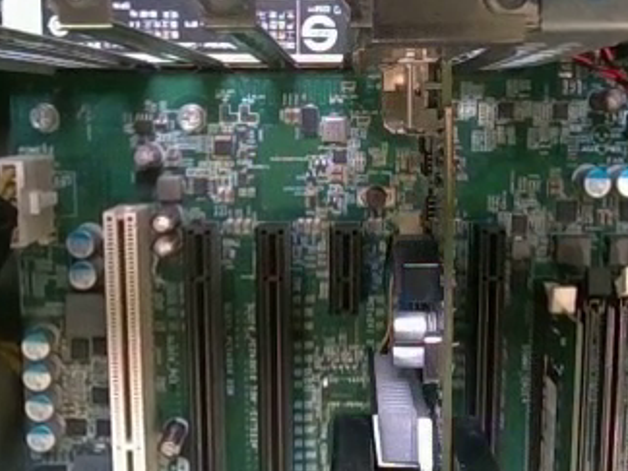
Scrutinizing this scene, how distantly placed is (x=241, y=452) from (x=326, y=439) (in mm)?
26

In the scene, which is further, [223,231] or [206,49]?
[223,231]

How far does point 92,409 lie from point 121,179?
0.227ft

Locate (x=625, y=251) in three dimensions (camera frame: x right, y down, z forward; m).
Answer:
(0.090, 0.004, 0.216)

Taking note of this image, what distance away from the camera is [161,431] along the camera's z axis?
0.229 metres

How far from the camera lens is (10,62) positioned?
0.568 feet

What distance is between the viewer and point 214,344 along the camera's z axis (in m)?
0.224

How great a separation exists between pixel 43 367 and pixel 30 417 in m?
0.016

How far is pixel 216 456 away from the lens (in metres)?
0.230

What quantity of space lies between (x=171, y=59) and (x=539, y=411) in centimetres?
14.6

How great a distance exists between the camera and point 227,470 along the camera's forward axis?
23.2 cm

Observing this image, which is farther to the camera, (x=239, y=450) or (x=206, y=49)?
(x=239, y=450)

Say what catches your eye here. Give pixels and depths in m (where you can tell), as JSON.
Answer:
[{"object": "gpu", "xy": [413, 314]}, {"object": "green motherboard", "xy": [295, 181], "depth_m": 0.219}]

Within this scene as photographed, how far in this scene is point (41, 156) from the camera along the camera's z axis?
21.6 cm

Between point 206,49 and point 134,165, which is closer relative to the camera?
point 206,49

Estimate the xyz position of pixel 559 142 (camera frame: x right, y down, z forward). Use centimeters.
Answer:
(7.0, -2.7, 21.5)

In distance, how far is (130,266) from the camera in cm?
21.1

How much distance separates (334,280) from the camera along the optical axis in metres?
0.218
